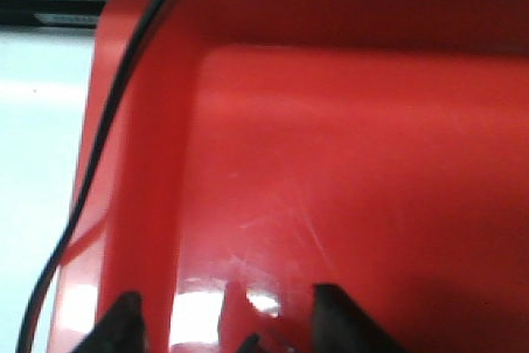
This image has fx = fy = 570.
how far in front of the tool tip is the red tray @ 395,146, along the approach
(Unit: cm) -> 6.9 cm.
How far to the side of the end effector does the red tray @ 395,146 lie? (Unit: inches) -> Right 1.9 in.
